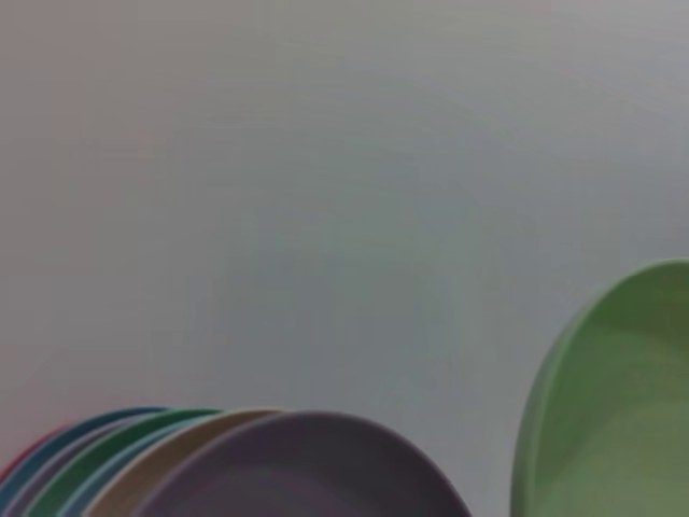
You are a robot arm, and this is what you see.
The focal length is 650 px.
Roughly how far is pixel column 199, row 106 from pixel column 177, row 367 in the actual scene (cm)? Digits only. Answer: 18
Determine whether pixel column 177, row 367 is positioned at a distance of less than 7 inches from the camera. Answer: No.
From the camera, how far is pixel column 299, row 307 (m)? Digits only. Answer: 0.47
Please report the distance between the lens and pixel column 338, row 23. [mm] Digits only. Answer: 506
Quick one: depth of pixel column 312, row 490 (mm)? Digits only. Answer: 279
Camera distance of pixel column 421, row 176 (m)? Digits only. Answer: 0.52
